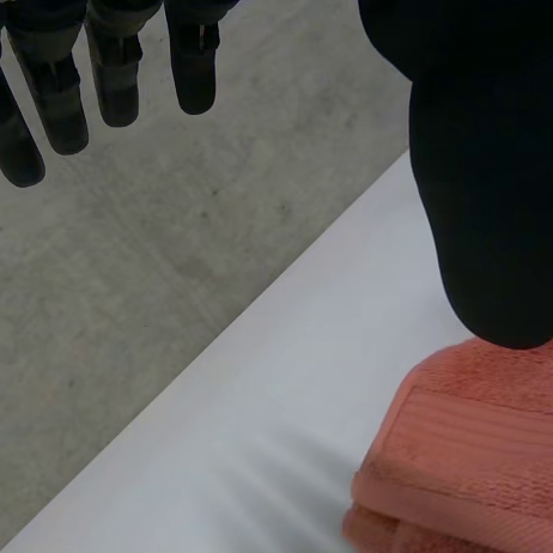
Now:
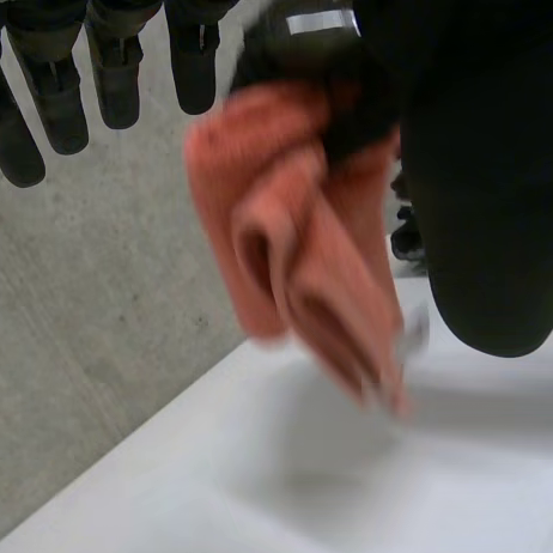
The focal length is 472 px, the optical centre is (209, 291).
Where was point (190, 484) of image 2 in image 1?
[292, 349]
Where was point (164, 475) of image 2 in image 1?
[265, 348]
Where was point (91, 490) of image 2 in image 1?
[199, 374]
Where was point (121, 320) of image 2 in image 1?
[203, 216]
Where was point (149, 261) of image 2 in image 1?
[222, 154]
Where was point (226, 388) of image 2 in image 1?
[318, 266]
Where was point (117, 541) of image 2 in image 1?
[228, 406]
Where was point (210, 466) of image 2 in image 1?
[309, 330]
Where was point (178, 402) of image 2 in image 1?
[272, 290]
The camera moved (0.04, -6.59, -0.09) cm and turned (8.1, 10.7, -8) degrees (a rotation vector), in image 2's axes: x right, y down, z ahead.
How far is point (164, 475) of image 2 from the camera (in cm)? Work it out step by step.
Match in image 1: (265, 348)
Lens distortion: small
Without the rotation = (265, 348) rotated by (-8.1, -10.7, 8) degrees = (164, 418)
Shift in y = 418 − 475 = -57 px
Pixels from centre = 418 − 291 = 127 px
Depth = (focal length × move down − pixels from centre × move ahead) / shift = (472 × (-6.59) − 127 × (-0.09)) / (-57) = (-3110.48 − (-11.43)) / (-57) = -3099.05 / (-57) = 54.4 cm
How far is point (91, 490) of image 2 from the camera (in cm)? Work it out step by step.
Match in image 1: (199, 374)
Lens distortion: small
Without the rotation = (199, 374) rotated by (-8.1, -10.7, 8) degrees = (90, 439)
Shift in y = 439 − 490 = -51 px
Pixels from centre = 439 − 291 = 148 px
Depth = (focal length × move down − pixels from centre × move ahead) / shift = (472 × (-6.59) − 148 × (-0.09)) / (-51) = (-3110.48 − (-13.32)) / (-51) = -3097.16 / (-51) = 60.7 cm
